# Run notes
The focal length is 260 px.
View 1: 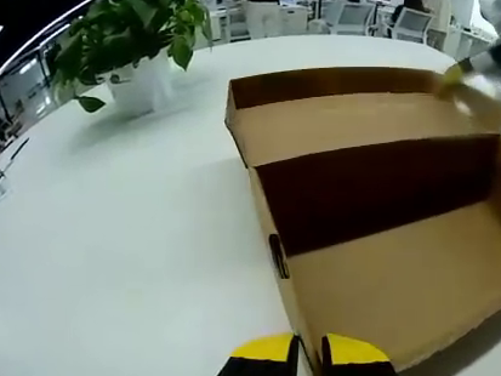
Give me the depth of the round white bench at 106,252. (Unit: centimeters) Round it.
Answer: 27 cm
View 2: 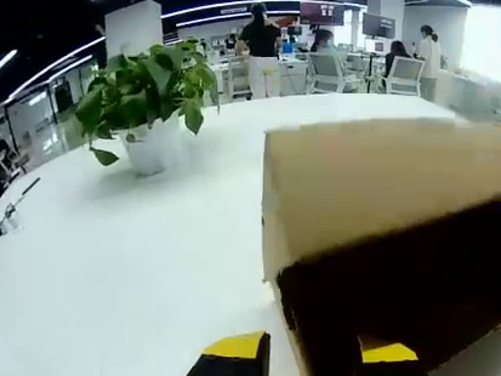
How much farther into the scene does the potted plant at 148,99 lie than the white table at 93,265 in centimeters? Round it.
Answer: 9 cm
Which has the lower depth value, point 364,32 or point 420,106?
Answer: point 420,106
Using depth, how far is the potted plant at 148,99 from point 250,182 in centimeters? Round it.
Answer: 26 cm
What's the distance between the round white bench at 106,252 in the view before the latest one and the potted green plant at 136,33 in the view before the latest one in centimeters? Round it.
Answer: 36 cm
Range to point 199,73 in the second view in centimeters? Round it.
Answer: 54 cm
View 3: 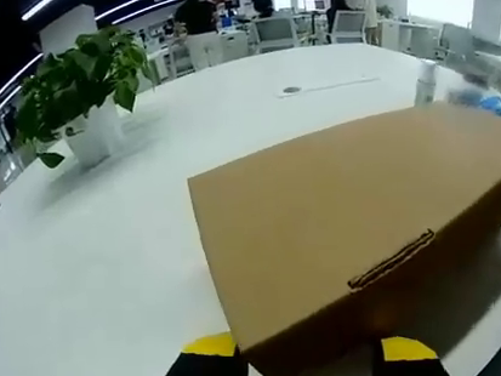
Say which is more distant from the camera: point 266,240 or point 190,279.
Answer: point 190,279
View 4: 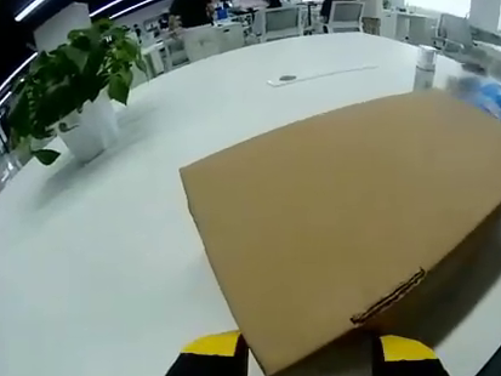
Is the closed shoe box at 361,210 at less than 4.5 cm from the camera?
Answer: no
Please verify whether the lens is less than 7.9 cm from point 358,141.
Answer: no
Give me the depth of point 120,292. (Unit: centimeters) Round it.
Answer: 23 cm
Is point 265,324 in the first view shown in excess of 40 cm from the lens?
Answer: no
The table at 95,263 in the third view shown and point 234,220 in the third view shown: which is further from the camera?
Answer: the table at 95,263 in the third view shown
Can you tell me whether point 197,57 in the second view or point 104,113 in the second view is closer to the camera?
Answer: point 104,113 in the second view
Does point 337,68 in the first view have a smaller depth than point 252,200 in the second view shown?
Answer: yes
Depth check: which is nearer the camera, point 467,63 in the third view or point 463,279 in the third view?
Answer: point 463,279 in the third view
